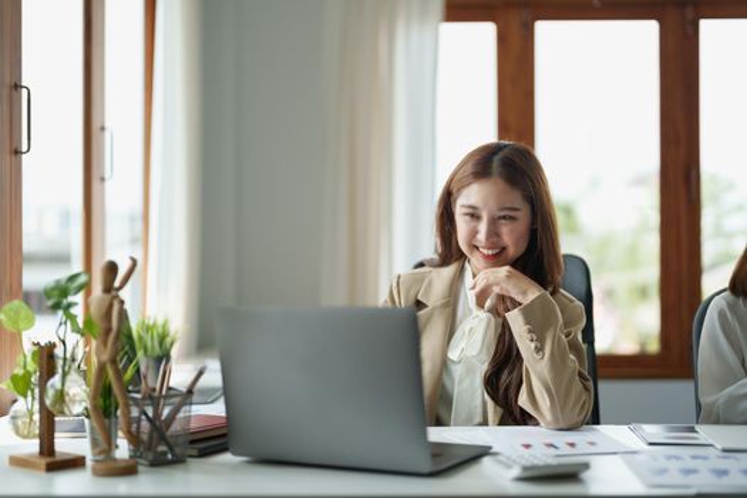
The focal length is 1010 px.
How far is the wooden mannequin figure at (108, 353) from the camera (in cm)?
152.6
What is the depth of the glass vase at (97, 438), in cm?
152.1
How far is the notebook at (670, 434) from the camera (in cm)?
177.1
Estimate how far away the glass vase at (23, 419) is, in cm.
179.6
